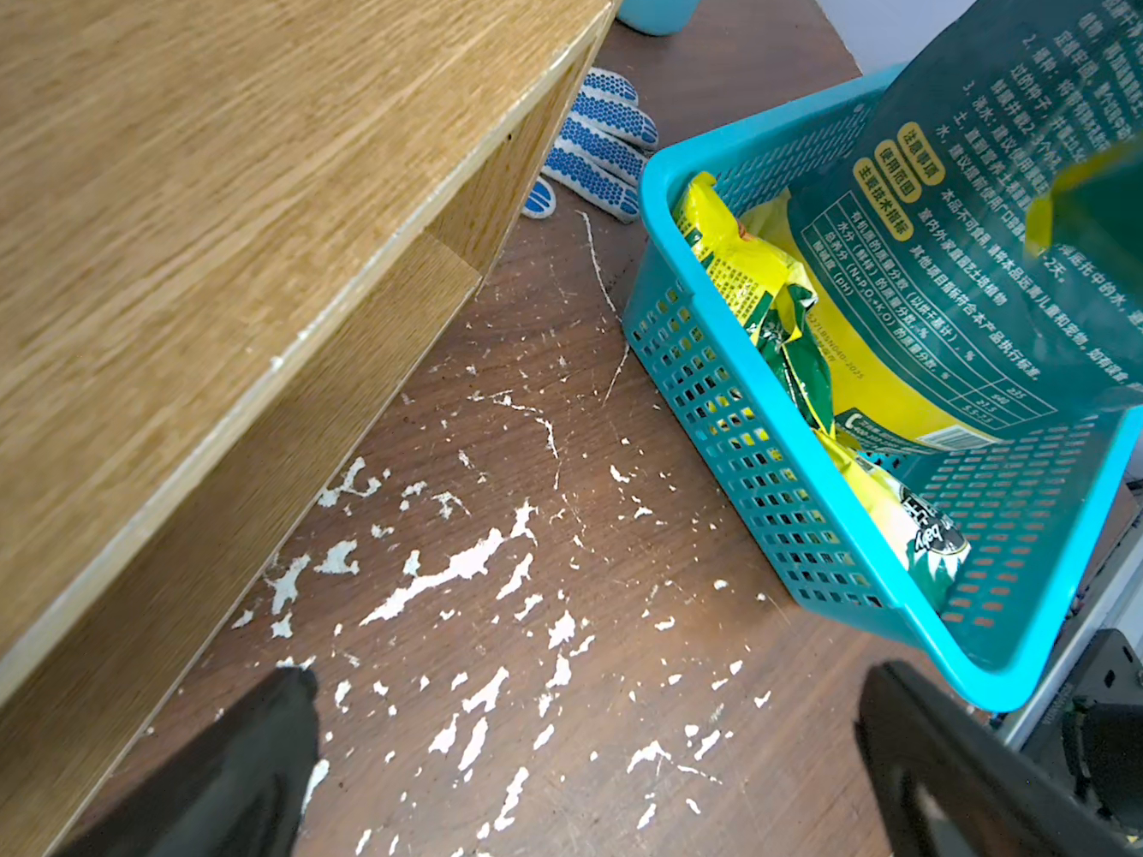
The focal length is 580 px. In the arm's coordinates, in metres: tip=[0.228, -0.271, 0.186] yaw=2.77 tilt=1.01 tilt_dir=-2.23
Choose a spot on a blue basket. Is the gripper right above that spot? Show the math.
Blue basket: pixel (1026, 495)
Going straight down, the gripper lands at: (402, 691)
Gap right in the image: about 0.320 m
Gap up in the image: about 0.091 m
Image right, in the arm's axes = (cos(yaw), sin(yaw)) = (cos(2.77), sin(2.77)) = (-0.932, 0.363)
Image up, in the arm's axes = (-sin(yaw), cos(yaw)) = (-0.363, -0.932)
Move = gap right * image right + gap up * image up = 0.320 * (-0.932, 0.363) + 0.091 * (-0.363, -0.932) = (-0.331, 0.031) m
New position = tip + move = (0.228, -0.271) + (-0.331, 0.031) = (-0.103, -0.240) m
Distance to move = sqrt((-0.331)^2 + 0.031^2) = 0.332 m
Lined up (within 0.02 m)? 0.332 >= 0.02, so no
